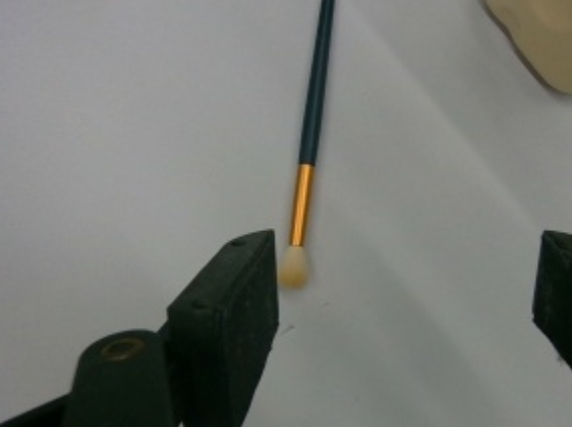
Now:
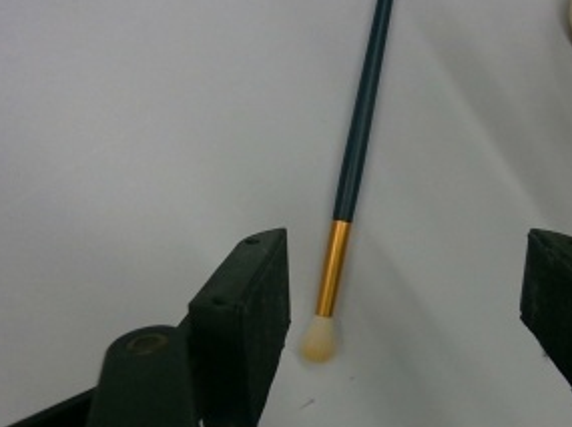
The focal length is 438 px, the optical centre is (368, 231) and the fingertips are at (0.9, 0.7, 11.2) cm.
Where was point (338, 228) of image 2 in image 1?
[304, 171]
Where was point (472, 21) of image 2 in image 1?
[403, 3]
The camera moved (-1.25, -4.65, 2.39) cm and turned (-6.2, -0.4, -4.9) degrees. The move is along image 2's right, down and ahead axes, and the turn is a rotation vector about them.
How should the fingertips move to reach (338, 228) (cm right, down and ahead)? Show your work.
Match in image 1: (304, 171)
Lens distortion: small
With the camera's turn undone = (304, 171) rotated by (6.2, 0.4, 4.9) degrees = (313, 117)
Disparity in y = 117 − 228 = -111 px
Pixels from centre = 117 − 231 = -114 px
Depth = (focal length × move down − pixels from centre × move ahead) / disparity = (438 × (-4.65) − (-114) × 2.39) / (-111) = (-2036.7 − (-272.46)) / (-111) = -1764.24 / (-111) = 15.9 cm
Right of the camera = (x − centre x) × depth / focal length = (338 − 368) × 15.9 / 438 = -1.1 cm
Down from the camera = (y − centre y) × depth / focal length = (228 − 231) × 15.9 / 438 = -0.1 cm
From the fingertips = (right, down, depth) − fingertips = (-1.1, -0.1, 15.9) − (0.9, 0.7, 11.2) = (-2.0, -0.8, 4.7) cm
Would closing now pinch that exact spot? no
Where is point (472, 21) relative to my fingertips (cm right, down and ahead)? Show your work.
Match in image 1: (403, 3)
Lens distortion: small
With the camera's turn undone = (403, 3) rotated by (6.2, 0.4, 4.9) degrees = (431, -57)
Disparity in y = -57 − 21 = -78 px
Pixels from centre = -57 − 231 = -288 px
Depth = (focal length × move down − pixels from centre × move ahead) / disparity = (438 × (-4.65) − (-288) × 2.39) / (-78) = (-2036.7 − (-688.32)) / (-78) = -1348.38 / (-78) = 17.3 cm
Right of the camera = (x − centre x) × depth / focal length = (472 − 368) × 17.3 / 438 = 4.1 cm
Down from the camera = (y − centre y) × depth / focal length = (21 − 231) × 17.3 / 438 = -8.3 cm
From the fingertips = (right, down, depth) − fingertips = (4.1, -8.3, 17.3) − (0.9, 0.7, 11.2) = (3.2, -9.0, 6.1) cm
Would closing now pinch that exact spot? no
